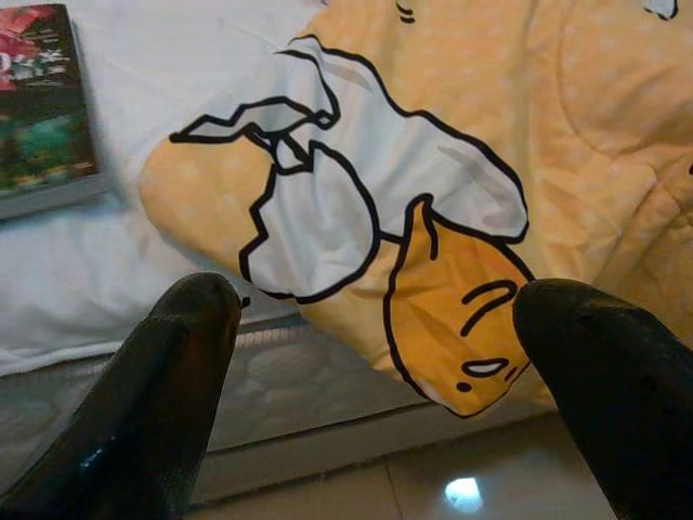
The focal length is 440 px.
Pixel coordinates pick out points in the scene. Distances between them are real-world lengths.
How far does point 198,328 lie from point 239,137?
0.236 m

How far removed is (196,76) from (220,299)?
0.314 m

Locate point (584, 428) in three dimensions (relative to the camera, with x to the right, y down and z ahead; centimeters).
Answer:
(4.4, 3.1, 8.0)

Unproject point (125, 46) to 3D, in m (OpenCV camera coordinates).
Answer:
(-0.182, -0.177, 0.364)

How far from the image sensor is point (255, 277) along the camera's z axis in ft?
0.908

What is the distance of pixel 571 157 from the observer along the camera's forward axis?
33.2cm

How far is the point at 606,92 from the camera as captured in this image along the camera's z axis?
32.4 cm

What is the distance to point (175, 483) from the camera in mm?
68

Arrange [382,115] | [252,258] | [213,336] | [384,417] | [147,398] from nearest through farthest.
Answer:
[147,398]
[213,336]
[252,258]
[382,115]
[384,417]

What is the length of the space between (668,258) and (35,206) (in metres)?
0.455

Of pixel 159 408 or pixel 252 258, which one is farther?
pixel 252 258

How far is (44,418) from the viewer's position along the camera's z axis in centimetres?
32.1

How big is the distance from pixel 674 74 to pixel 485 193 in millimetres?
157

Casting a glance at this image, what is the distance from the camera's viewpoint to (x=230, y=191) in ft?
0.911

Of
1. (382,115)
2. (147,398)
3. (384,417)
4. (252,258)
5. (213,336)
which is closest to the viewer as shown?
(147,398)

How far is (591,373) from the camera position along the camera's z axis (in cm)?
7.6

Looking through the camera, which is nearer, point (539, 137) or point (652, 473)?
point (652, 473)

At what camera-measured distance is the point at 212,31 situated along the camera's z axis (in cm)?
39.3

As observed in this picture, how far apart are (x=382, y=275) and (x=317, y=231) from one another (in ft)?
0.179

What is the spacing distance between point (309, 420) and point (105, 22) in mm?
416

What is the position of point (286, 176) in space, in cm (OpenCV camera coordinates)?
(-3.8, -5.4, 28.7)

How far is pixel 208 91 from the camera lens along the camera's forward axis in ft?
1.109

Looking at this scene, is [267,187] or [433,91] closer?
[267,187]
